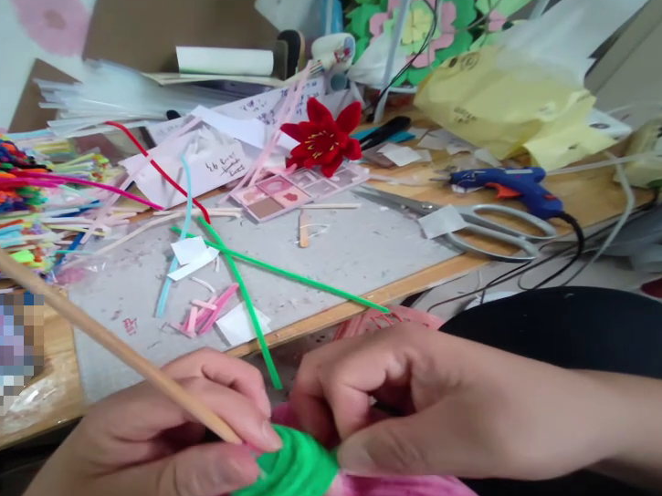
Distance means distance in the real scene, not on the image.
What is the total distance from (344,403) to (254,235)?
0.302 meters

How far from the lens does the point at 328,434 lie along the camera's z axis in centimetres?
11.3

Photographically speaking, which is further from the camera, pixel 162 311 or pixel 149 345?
pixel 162 311

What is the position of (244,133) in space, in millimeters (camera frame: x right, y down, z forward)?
(-145, -246, 477)

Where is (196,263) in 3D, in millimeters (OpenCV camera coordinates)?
(-164, 23, 321)

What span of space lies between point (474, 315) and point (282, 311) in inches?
8.27

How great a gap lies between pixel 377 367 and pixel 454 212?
1.028 feet

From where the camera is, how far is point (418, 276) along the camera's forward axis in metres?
0.330

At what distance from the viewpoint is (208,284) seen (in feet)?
0.988

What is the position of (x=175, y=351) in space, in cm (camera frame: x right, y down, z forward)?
(-15.2, 13.5, 24.2)

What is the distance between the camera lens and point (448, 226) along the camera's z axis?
14.67 inches

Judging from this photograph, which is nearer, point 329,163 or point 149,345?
point 149,345

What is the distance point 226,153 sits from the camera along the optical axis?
415 mm

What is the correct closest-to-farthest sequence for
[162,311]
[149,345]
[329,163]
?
[149,345] → [162,311] → [329,163]

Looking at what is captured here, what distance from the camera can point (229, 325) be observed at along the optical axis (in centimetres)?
26.2

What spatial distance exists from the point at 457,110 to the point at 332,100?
0.213 metres

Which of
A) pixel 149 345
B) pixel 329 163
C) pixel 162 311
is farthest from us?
pixel 329 163

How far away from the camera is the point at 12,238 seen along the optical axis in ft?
0.815

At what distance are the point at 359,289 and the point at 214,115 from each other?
16.82 inches

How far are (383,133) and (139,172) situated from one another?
16.21 inches

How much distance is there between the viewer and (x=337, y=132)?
44.3 cm

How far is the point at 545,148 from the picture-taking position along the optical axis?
465 mm
